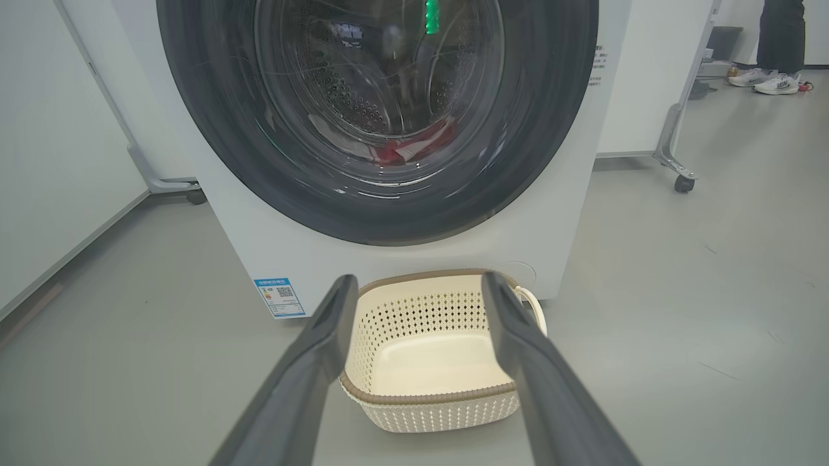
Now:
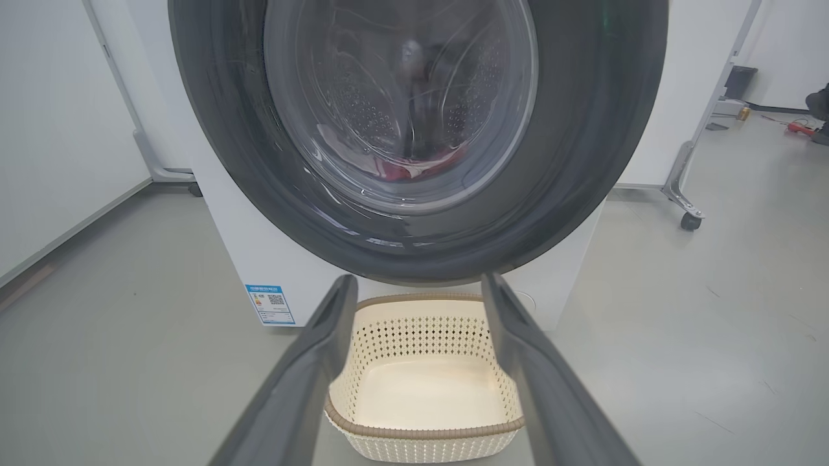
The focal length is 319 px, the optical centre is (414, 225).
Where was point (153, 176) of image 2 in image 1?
[150, 188]
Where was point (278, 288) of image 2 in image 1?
[286, 280]
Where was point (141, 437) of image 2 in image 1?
[168, 433]
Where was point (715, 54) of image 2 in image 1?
[695, 15]
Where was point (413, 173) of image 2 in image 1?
[405, 156]
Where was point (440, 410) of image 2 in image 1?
[453, 381]
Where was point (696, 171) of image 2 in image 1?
[687, 135]
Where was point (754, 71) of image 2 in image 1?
[739, 30]
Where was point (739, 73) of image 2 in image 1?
[725, 33]
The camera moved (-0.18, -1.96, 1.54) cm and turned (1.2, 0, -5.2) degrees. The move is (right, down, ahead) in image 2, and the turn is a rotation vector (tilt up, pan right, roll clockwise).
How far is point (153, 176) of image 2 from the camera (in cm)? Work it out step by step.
In image 1: (150, 188)
Lens distortion: too large to triangulate
Depth: about 101.7 cm
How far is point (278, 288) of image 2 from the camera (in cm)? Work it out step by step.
In image 1: (286, 280)
Lens distortion: small
Corrected for the turn = (286, 280) rotated by (-1.2, 0, 5.2) degrees = (281, 275)
Shift in y = 275 - 288 = -13 px
Pixels from centre = 275 - 225 = 50 px
Depth = (focal length * move down - pixels from centre * move ahead) / shift = (319 * (-1.96) - 50 * 1.54) / (-13) = (-625.24 - 77) / (-13) = -702.24 / (-13) = 54.0 cm
